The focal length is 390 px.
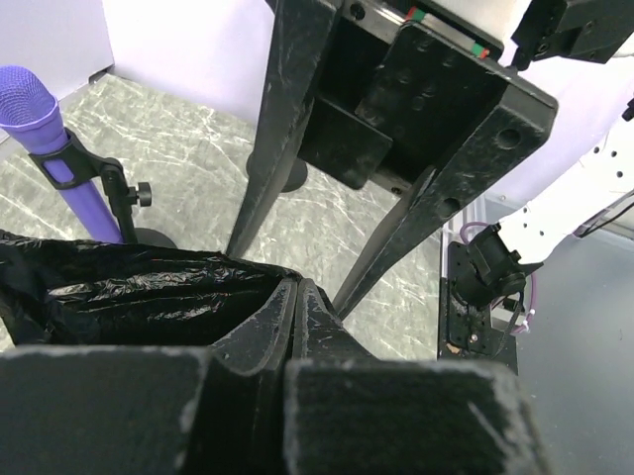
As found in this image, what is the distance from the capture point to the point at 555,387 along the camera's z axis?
0.569 meters

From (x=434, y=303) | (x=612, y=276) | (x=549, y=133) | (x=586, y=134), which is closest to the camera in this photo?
(x=549, y=133)

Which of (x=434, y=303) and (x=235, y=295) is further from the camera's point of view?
(x=434, y=303)

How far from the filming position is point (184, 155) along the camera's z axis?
0.674 m

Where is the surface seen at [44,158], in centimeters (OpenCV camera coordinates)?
(-24.2, -7.2, 34.1)

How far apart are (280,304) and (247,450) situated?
0.057 metres

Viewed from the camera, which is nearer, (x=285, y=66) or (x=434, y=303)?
(x=285, y=66)

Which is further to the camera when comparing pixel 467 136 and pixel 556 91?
pixel 556 91

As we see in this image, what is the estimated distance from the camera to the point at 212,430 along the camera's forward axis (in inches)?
1.59

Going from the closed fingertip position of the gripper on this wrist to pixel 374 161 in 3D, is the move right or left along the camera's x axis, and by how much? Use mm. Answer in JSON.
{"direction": "right", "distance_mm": 34}

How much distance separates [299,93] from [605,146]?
407mm

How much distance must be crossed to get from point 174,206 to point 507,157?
0.554 m

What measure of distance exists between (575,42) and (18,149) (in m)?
0.724

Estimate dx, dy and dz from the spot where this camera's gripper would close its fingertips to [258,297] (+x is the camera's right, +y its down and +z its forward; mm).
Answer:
(-15, 3, -7)

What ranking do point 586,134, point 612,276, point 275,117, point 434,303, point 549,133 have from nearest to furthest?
point 549,133 < point 275,117 < point 434,303 < point 586,134 < point 612,276

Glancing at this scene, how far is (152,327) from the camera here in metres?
0.134

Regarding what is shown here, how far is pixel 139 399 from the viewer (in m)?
0.032

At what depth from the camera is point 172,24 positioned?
0.698 meters

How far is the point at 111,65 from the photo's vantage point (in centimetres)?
78.5

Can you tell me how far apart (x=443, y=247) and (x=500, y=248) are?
0.565 feet

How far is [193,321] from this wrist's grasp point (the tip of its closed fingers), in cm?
4.1

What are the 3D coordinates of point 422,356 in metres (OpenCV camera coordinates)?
(0.152, 0.167, 0.552)

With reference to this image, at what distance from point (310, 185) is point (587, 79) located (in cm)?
48.9

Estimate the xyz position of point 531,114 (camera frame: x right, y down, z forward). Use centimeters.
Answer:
(6.9, -4.0, 12.4)

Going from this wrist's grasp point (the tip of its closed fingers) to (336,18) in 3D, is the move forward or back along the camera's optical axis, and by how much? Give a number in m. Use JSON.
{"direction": "back", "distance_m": 0.024}

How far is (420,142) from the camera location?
165mm

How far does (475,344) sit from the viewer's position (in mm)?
571
